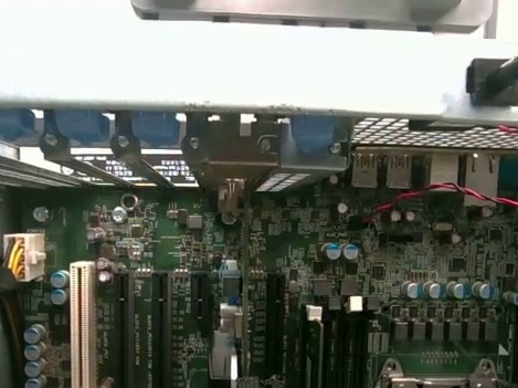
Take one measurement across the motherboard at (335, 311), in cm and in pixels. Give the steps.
Actual size ≈ 27.4 cm
Opposite edges: (25, 307), (516, 314)
Apparent size = √((516 − 25)² + (314 − 307)²) = 491 px
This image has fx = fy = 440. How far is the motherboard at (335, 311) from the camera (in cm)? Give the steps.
Depth = focal length × actual size / apparent size = 440 × 27.4 / 491 = 24.6 cm
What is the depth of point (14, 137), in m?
0.118
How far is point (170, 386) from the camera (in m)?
0.239
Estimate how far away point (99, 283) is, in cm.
23.1
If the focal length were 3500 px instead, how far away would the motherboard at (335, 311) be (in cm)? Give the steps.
Depth = focal length × actual size / apparent size = 3500 × 27.4 / 491 = 195.3 cm
